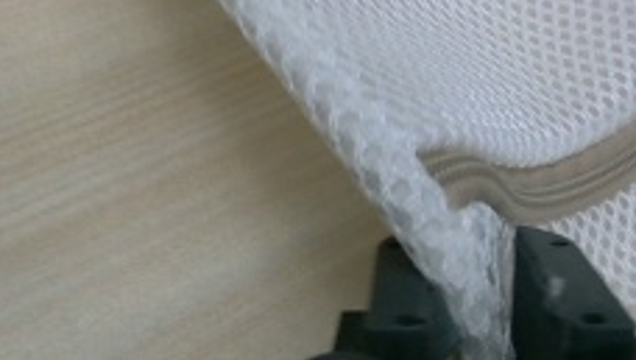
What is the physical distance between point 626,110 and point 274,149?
0.09 meters

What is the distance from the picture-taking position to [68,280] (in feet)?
0.39

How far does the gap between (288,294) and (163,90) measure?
0.05m

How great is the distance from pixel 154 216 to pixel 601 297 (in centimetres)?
8.6

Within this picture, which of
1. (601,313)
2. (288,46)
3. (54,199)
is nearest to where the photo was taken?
(601,313)

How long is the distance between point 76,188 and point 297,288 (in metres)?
0.05

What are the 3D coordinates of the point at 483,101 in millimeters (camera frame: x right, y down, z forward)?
(35, -17, 126)

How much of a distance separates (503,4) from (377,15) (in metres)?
0.03

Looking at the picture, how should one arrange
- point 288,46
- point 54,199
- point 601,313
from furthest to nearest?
point 54,199
point 288,46
point 601,313

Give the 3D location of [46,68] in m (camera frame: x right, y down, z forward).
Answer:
(-0.054, -0.022, 0.137)

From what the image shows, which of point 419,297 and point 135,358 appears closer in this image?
point 419,297

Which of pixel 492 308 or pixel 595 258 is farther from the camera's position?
pixel 595 258

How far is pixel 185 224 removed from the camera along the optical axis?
0.12 metres

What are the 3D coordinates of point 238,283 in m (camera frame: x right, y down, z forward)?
(-0.015, 0.020, 0.121)

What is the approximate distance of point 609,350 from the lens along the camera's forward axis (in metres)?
0.07

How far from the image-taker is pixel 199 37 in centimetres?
14.4

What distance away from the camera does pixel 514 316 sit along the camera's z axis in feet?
0.29

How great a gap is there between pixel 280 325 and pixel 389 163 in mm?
45

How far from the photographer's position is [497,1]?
15.3 cm

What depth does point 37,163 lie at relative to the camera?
128 millimetres

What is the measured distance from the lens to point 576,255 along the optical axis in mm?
85

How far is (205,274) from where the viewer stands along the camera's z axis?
121 millimetres
